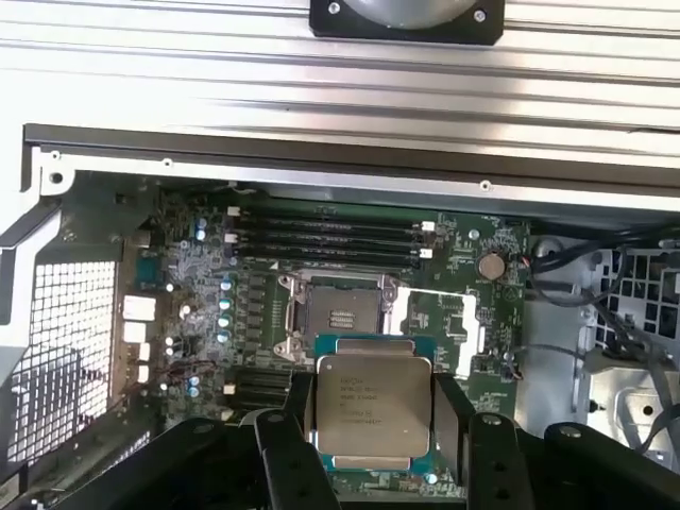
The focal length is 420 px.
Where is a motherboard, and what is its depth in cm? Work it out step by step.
Pixel: (260, 273)
Edge pixels: (166, 308), (523, 299)
Size in the image = √((523 − 166)² + (308 − 299)²) = 357 px
Physical size ≈ 28.3 cm
Distance = focal length × physical size / size in the image = 420 × 28.3 / 357 = 33.3 cm
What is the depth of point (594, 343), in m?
0.33
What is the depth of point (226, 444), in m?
0.10
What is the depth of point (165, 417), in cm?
33.7
